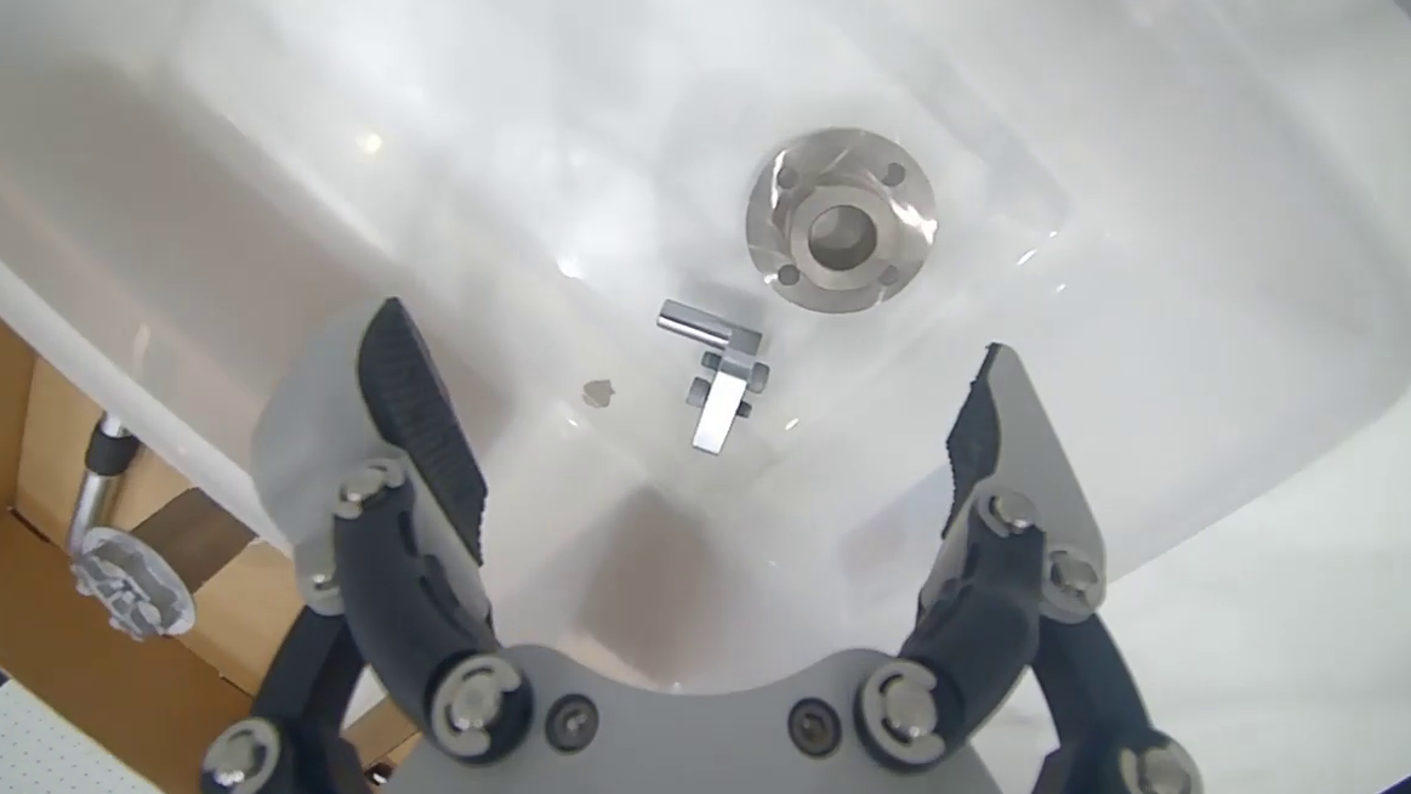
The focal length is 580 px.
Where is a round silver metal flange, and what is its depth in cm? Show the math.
Location: (837, 238)
Edge pixels: (746, 220), (936, 220)
Size in the image = 936 - 746 = 190 px
Real size ≈ 5.5 cm
Distance = focal length · real size / size in the image = 580 · 5.5 / 190 = 16.8 cm
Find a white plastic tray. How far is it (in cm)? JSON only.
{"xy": [1235, 39], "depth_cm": 13.9}
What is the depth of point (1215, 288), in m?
0.166
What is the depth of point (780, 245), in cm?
17.6
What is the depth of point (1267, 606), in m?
0.206
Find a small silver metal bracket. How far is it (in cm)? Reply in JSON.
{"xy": [722, 379], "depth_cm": 19.3}
